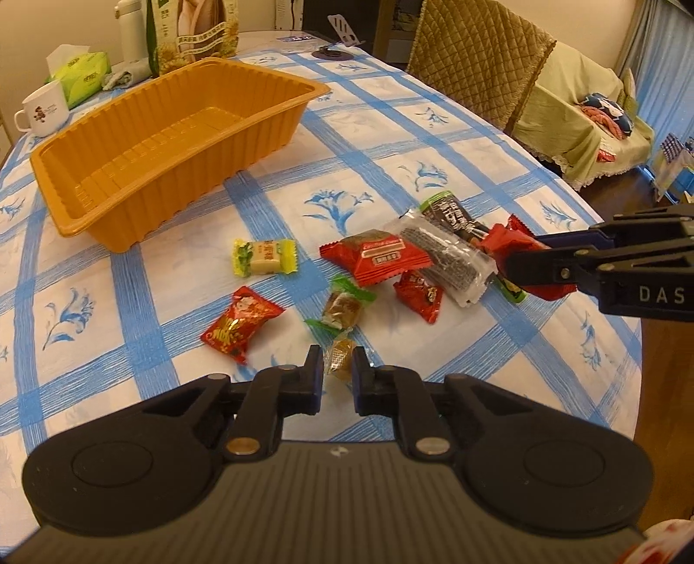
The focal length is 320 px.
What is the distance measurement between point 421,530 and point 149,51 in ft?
2.240

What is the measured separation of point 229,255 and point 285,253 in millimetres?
43

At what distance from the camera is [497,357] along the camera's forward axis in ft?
0.662

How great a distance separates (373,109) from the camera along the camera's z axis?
0.405 meters

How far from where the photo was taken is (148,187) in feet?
0.649

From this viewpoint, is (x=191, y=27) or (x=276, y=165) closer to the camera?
(x=276, y=165)

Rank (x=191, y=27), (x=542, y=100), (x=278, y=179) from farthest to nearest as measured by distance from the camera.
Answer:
1. (x=542, y=100)
2. (x=191, y=27)
3. (x=278, y=179)

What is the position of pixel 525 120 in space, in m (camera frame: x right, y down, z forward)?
(1.122, -0.928, 1.552)

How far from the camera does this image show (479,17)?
0.635m

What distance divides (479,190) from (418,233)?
136mm

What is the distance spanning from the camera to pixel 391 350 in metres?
0.200

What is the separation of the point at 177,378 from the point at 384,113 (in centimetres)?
39.6

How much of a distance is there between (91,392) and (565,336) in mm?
355

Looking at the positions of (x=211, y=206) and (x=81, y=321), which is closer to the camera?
(x=81, y=321)

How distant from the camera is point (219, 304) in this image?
0.207m

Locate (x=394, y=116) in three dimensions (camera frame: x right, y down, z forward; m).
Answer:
(0.076, -0.215, 0.398)

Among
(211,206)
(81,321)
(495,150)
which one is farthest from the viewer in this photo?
(495,150)

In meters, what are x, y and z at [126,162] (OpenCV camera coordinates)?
(-0.242, -0.127, 0.295)

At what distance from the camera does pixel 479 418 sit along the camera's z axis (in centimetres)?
6.6

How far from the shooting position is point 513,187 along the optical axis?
0.330 metres

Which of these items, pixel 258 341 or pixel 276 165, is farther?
pixel 276 165

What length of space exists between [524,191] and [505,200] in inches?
1.84

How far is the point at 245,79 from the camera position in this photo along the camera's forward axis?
32.6 cm
